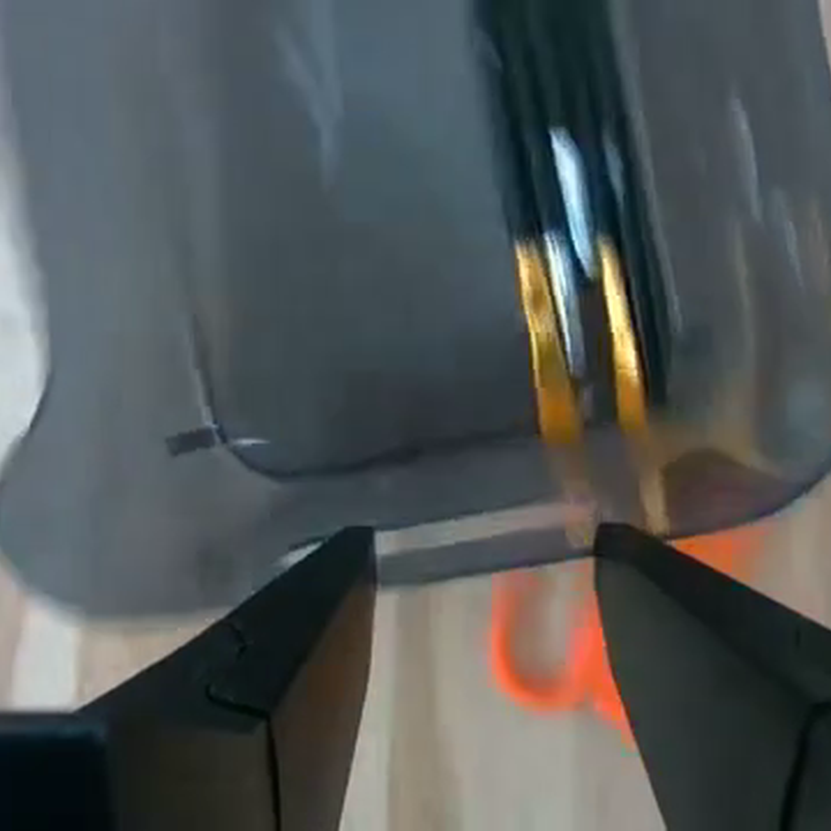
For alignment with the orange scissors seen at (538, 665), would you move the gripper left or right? right
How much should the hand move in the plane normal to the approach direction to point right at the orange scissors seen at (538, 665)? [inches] 0.7 inches to the right, then 2.6 inches down
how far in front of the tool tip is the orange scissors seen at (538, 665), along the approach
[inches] about 2.3 inches
